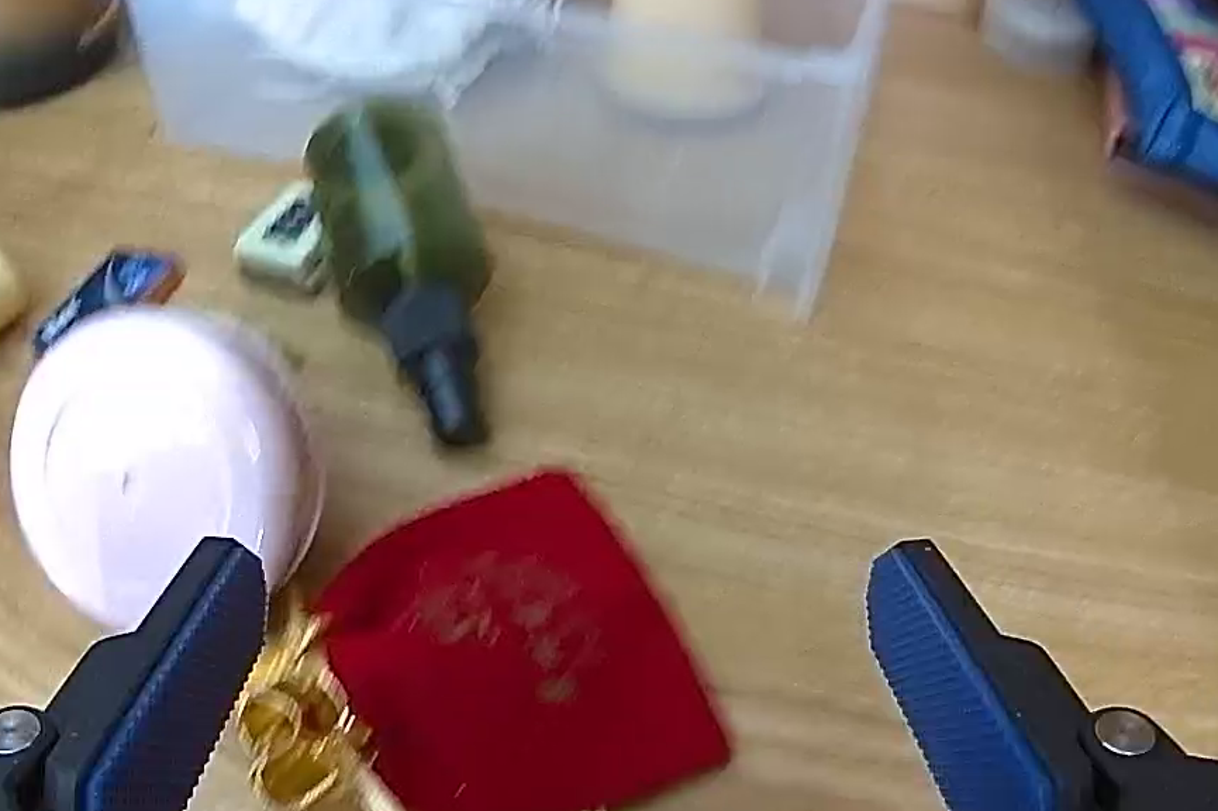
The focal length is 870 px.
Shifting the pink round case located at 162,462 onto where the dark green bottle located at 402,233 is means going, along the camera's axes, 3.0 centimeters to the right, 4.6 centimeters up and 7.1 centimeters forward.
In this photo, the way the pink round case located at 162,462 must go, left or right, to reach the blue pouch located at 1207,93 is right.
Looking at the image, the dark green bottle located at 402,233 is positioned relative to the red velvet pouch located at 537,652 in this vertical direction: up.
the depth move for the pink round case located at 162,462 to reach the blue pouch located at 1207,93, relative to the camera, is farther
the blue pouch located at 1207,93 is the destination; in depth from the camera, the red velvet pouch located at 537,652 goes farther
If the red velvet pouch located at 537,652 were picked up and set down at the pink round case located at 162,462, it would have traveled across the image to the left.
